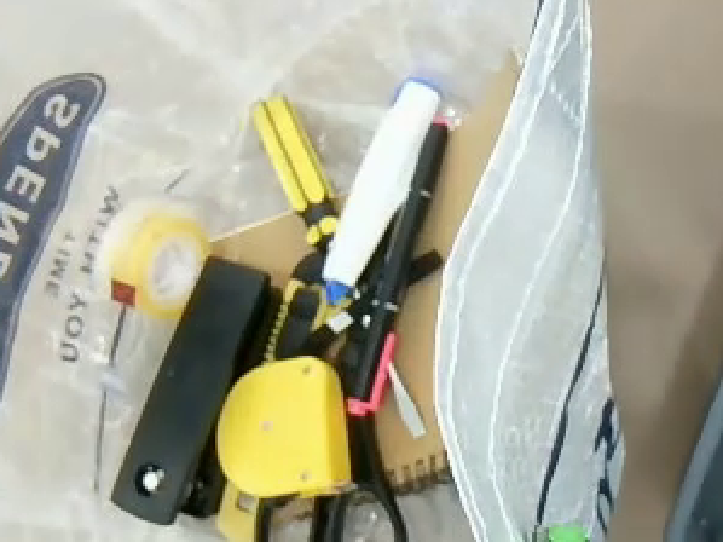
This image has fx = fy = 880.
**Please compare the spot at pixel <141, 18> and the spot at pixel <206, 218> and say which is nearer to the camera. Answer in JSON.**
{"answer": "spot at pixel <141, 18>"}

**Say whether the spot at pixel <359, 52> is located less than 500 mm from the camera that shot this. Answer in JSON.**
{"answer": true}

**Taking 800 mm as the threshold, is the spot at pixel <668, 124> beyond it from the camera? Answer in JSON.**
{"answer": false}

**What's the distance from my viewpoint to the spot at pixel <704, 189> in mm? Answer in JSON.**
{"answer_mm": 391}

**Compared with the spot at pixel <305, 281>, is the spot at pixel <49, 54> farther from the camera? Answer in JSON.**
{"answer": false}

